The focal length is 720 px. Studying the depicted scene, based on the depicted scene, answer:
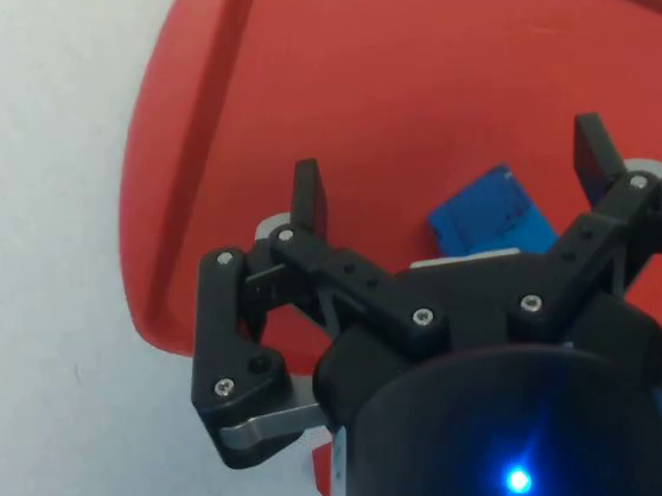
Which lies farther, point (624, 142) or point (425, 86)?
point (624, 142)

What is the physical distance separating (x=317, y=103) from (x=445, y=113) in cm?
6.3

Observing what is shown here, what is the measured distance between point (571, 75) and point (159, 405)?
294mm

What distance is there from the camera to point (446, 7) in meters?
0.33

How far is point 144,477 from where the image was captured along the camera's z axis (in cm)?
46.6

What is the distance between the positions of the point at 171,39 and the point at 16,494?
31.9 centimetres

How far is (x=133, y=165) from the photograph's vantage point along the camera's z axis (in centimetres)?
32.4

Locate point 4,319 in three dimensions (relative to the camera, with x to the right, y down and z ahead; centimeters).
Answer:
(-17.5, 3.8, 39.2)

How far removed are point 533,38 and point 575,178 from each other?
3.20 inches

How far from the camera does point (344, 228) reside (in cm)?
38.0

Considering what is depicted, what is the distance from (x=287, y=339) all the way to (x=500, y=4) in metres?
0.21

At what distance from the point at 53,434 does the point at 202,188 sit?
191 mm

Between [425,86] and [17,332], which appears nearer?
[425,86]

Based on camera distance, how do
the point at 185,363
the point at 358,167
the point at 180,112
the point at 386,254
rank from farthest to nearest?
the point at 185,363 → the point at 386,254 → the point at 358,167 → the point at 180,112

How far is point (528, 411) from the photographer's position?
111 millimetres

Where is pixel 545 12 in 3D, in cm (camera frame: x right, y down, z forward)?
(9.8, -10.8, 33.2)

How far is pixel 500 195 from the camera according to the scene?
0.35 meters

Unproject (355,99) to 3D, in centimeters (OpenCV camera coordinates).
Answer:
(1.2, -7.1, 34.4)

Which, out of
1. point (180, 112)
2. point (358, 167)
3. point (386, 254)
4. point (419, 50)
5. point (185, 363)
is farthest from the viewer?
point (185, 363)

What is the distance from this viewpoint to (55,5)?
312 mm

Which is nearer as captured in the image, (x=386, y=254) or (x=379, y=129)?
(x=379, y=129)

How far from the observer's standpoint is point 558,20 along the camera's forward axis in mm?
335

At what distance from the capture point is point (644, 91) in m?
0.36
